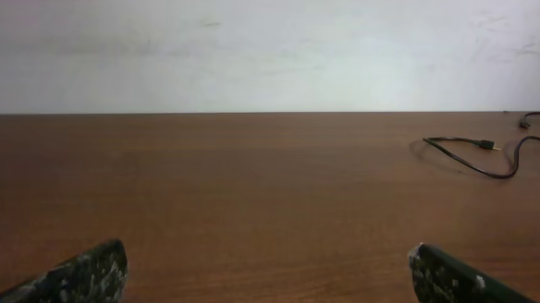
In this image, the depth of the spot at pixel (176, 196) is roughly 38.2 centimeters.
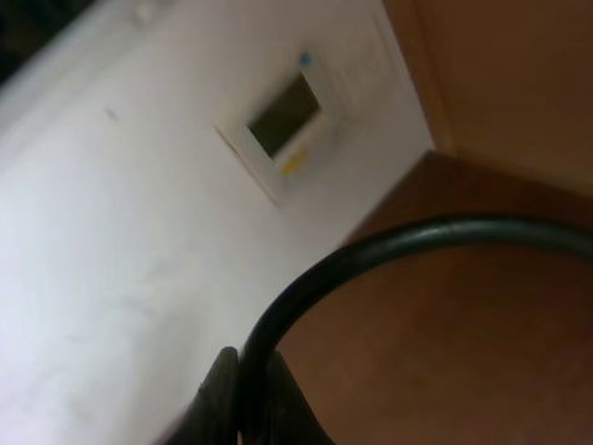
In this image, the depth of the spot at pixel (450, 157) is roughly 58.4 centimeters.
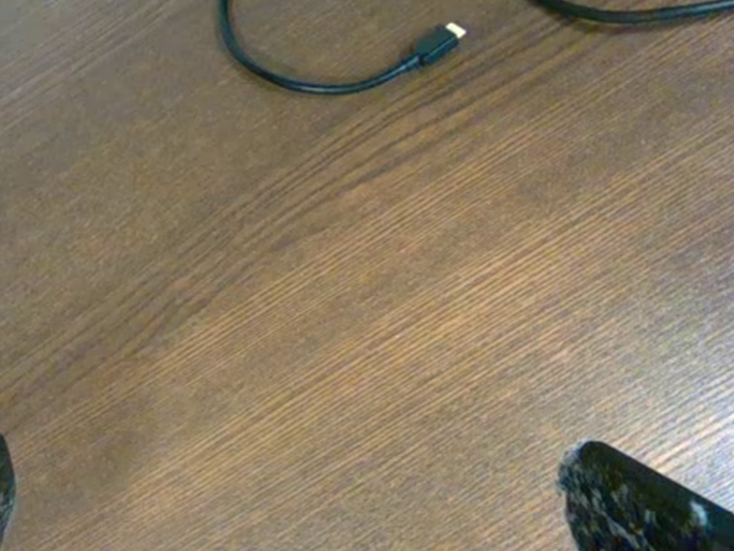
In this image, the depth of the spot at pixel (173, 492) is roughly 26.3 centimeters.
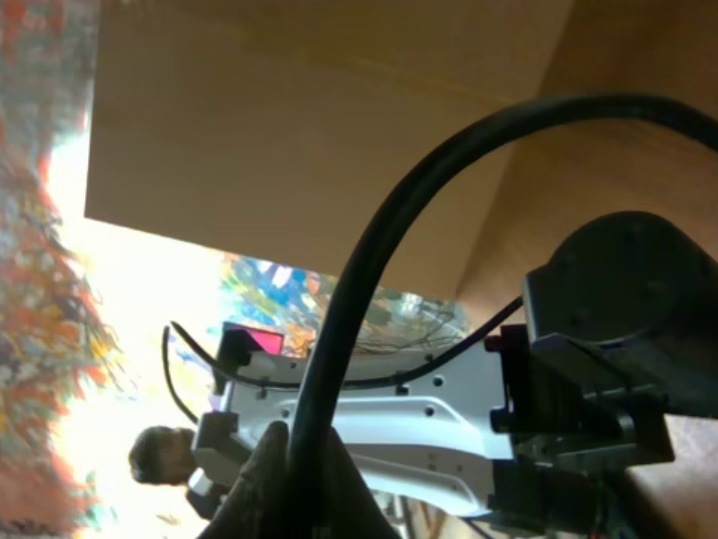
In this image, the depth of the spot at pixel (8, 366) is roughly 248.4 centimeters.
